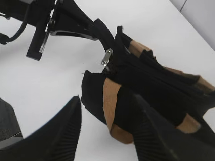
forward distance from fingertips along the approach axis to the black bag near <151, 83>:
5 in
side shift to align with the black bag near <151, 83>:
Right: 3 in
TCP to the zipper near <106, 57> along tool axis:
6 in
